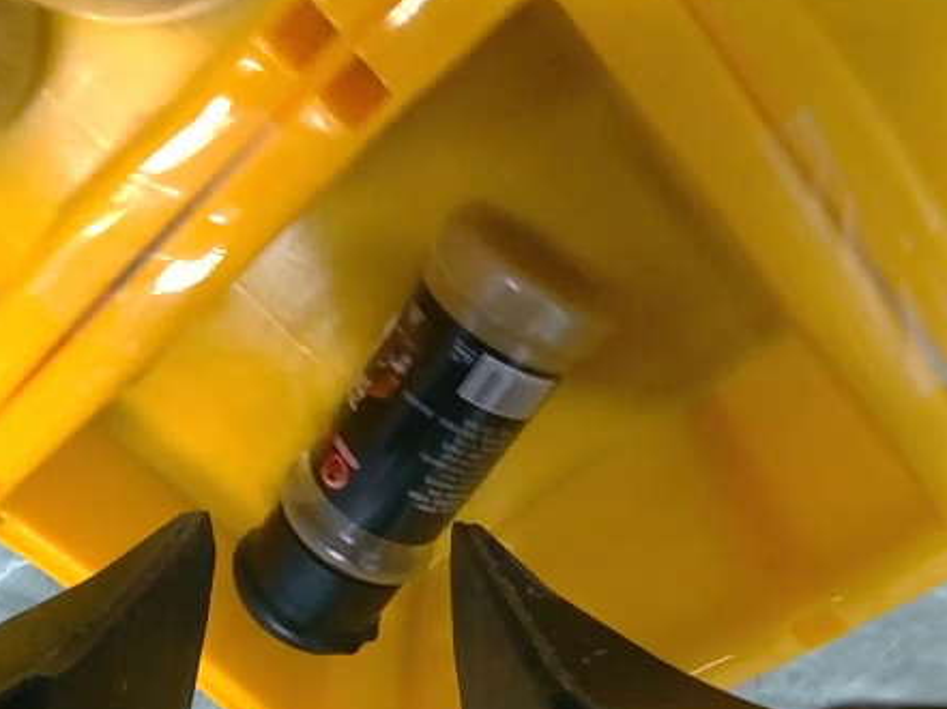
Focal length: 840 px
Along where the gripper points, the separation between its tips and the yellow tray at (89,325) is 0.9 cm.
Measured from the fingertips, the small dark bottle at (503,314) is 5.2 cm away.
To be in line with the yellow tray at (89,325), the fingertips should slide 3.5 cm left.
